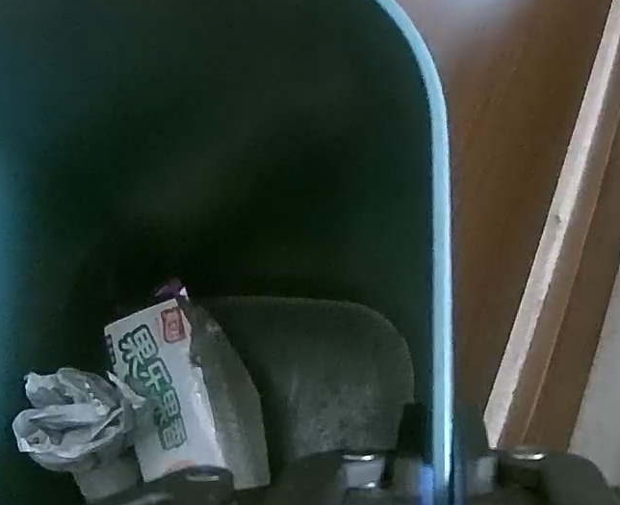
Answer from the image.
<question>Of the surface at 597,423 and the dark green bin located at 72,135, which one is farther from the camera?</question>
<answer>The surface at 597,423.</answer>
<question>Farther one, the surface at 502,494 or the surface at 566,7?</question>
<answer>The surface at 566,7.</answer>
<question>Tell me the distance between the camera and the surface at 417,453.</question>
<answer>About 4.3 inches.</answer>
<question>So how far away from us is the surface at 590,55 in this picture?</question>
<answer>About 25.7 inches.</answer>
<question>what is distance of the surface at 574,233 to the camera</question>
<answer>About 21.7 inches.</answer>
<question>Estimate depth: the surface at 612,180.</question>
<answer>About 21.8 inches.</answer>
